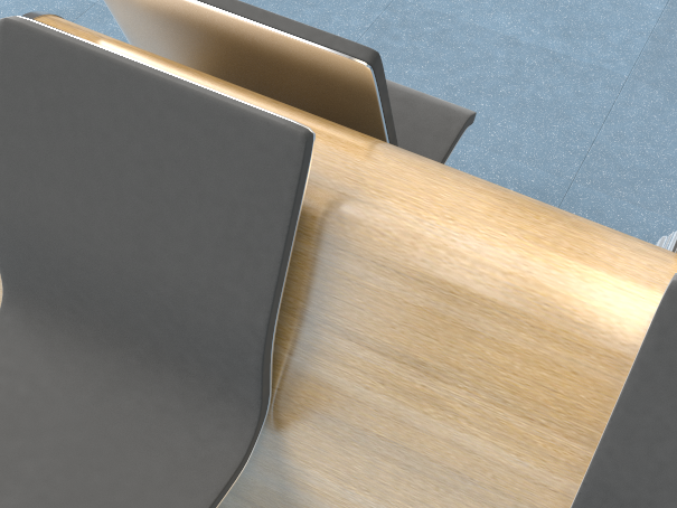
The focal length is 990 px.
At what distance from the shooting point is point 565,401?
4.31ft

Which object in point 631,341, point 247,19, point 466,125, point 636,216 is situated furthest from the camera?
point 636,216

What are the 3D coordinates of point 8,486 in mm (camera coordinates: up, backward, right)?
(-339, -1460, -481)

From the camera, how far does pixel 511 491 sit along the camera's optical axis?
1413 mm

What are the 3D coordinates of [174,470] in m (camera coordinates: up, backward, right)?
(-0.33, -1.51, -0.25)

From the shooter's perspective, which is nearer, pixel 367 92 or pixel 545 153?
pixel 367 92

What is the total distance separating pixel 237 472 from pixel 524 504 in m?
0.44

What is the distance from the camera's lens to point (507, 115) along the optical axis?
268 cm

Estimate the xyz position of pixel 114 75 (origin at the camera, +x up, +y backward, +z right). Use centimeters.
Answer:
(24, -135, -30)

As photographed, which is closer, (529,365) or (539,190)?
(529,365)

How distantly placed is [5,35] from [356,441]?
0.77m

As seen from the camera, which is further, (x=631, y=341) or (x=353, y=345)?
(x=353, y=345)

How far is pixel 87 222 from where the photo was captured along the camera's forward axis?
146 cm

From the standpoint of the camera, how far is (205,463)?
59.8 inches

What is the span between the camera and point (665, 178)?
8.32 ft

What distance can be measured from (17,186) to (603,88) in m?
1.80

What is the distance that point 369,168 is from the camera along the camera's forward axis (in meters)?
1.38

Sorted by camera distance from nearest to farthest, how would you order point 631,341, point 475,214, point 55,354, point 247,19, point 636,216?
1. point 631,341
2. point 475,214
3. point 247,19
4. point 55,354
5. point 636,216

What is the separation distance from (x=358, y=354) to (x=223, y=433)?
0.88 feet

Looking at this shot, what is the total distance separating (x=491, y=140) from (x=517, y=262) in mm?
1362

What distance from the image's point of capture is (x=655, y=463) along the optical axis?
121 cm

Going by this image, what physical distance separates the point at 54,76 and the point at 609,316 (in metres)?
0.82

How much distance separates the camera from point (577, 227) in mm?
1318
